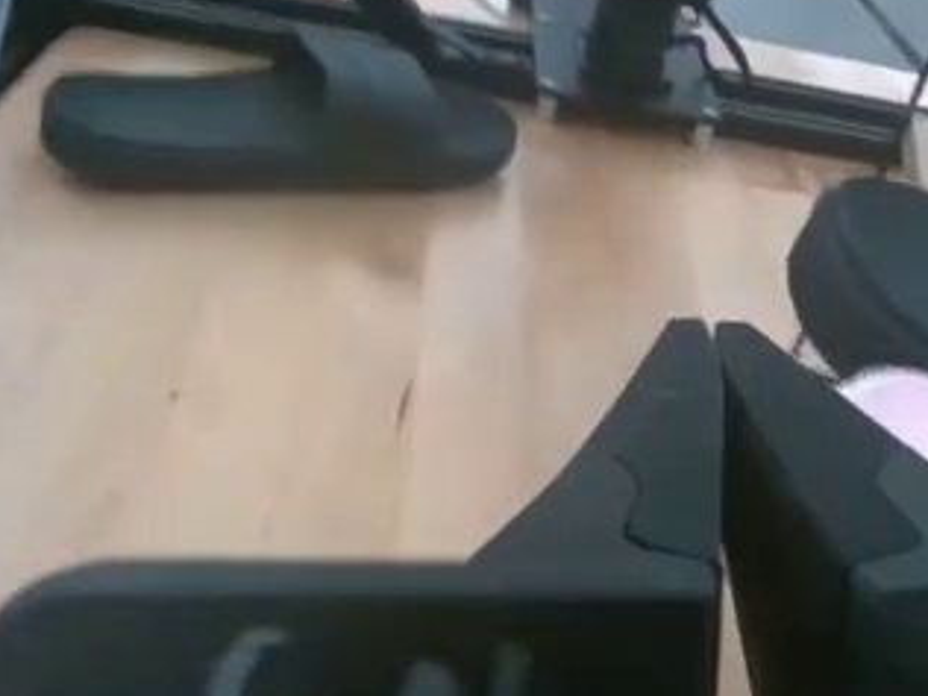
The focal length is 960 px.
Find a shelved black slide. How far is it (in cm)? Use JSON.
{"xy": [333, 121], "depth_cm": 47.6}
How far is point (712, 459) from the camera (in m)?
0.072
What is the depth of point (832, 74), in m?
0.793
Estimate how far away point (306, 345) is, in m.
0.404
